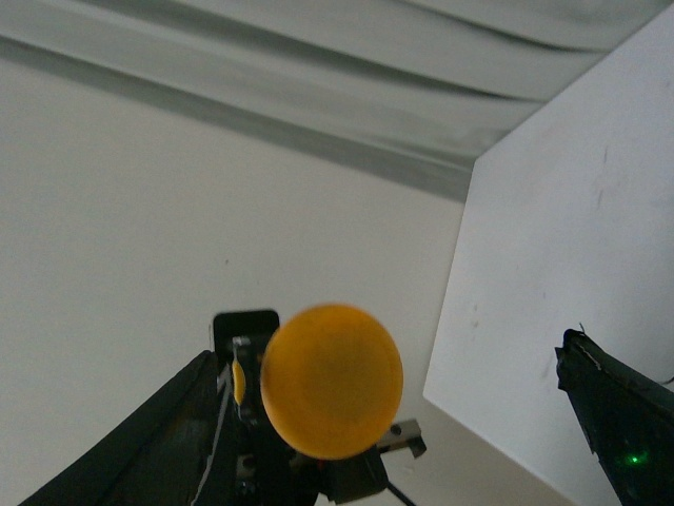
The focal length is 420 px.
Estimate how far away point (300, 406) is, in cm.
10.5
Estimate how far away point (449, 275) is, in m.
0.838
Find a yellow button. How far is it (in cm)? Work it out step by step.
Pixel: (331, 385)
Edge pixels: (332, 305), (332, 459)
Size in the image = 459 - 305 = 154 px
True size ≈ 3.9 cm
Depth = focal length · true size / size in the image = 420 · 3.9 / 154 = 10.6 cm
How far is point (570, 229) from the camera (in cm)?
48.8
